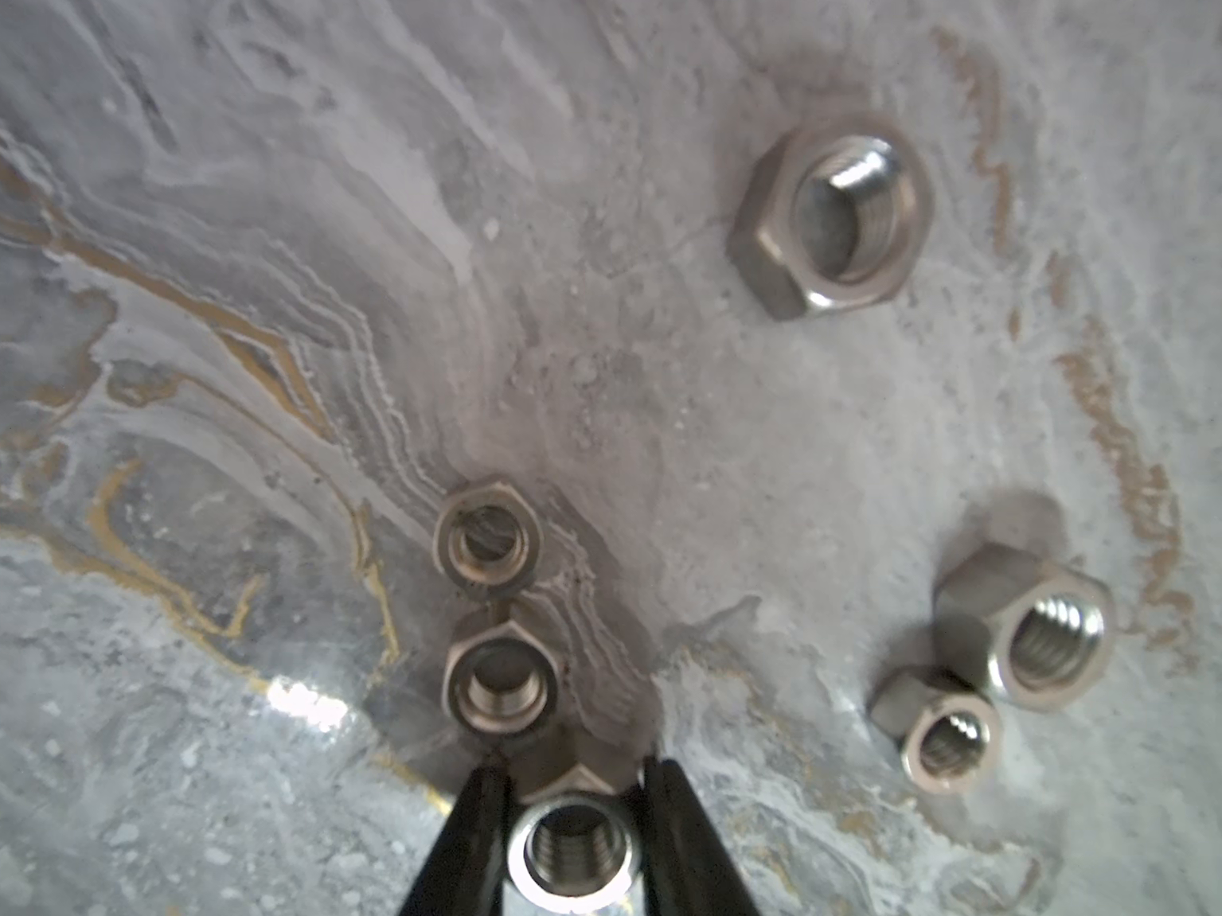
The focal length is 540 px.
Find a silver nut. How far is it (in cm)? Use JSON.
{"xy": [934, 717], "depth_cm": 9.3}
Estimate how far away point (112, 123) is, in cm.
7.3
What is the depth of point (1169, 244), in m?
0.09
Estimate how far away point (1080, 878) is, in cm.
11.5
